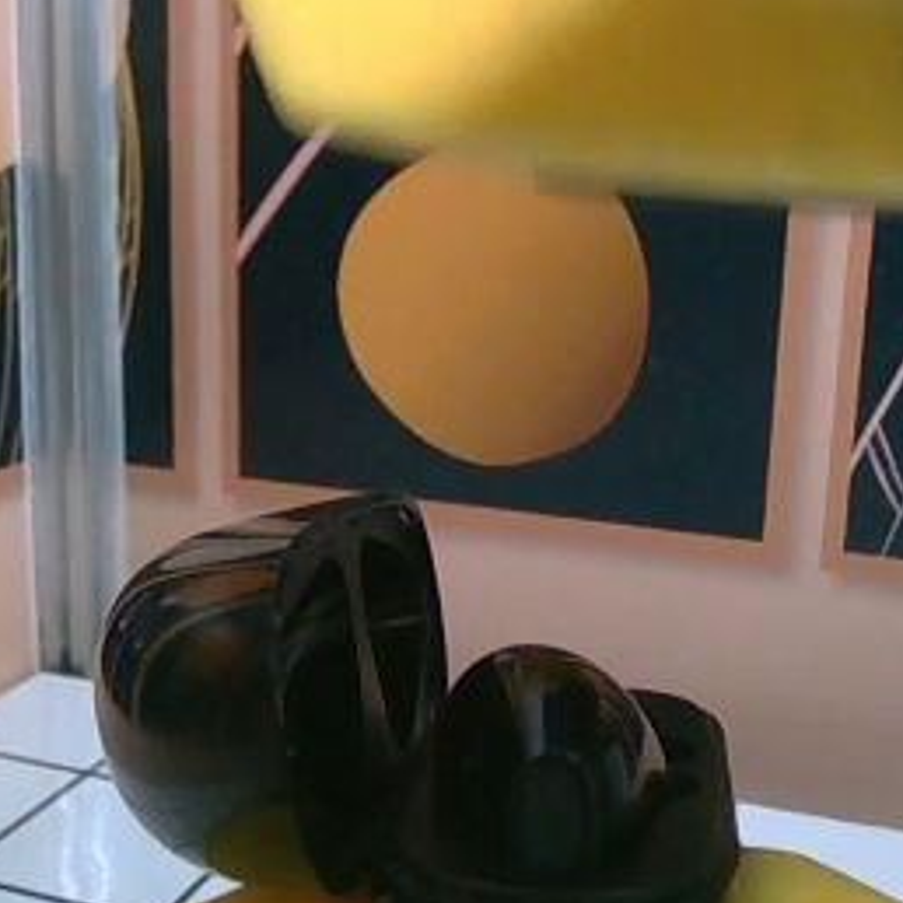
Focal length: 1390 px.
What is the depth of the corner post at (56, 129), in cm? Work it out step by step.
True size ≈ 5.4 cm
Edges: (17, 130), (115, 128)
Apparent size = √((115 − 17)² + (130 − 128)²) = 98 px
Distance = focal length × true size / apparent size = 1390 × 5.4 / 98 = 76.6 cm
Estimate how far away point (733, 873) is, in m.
0.08
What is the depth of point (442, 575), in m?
0.79
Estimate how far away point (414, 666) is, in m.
0.09
